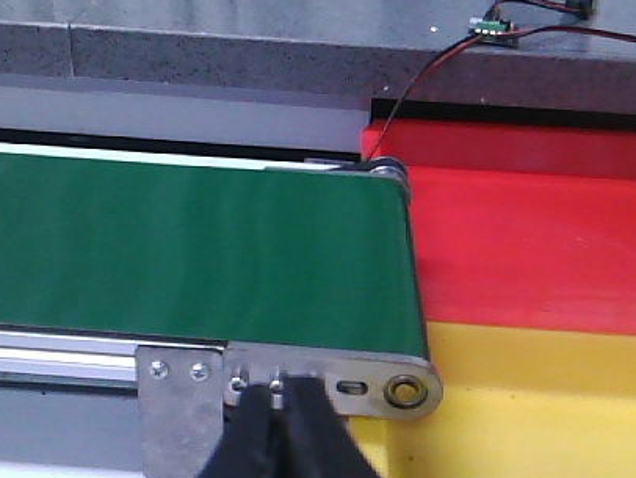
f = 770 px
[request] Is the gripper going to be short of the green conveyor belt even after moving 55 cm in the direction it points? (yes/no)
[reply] No.
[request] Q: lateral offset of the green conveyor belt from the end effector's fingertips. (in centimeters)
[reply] right 0.6
